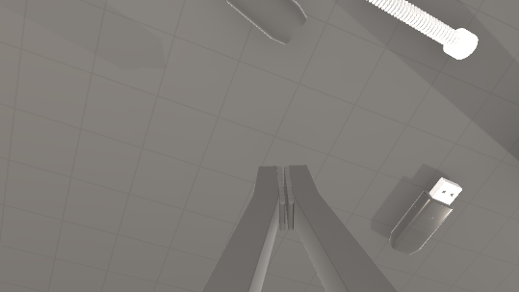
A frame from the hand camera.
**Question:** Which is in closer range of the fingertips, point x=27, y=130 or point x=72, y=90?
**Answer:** Point x=72, y=90

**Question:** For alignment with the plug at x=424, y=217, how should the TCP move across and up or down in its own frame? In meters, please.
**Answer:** Right by 0.082 m, down by 0.048 m

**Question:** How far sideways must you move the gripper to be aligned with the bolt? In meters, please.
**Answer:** Right by 0.061 m

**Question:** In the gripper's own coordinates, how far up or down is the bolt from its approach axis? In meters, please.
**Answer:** Up by 0.059 m

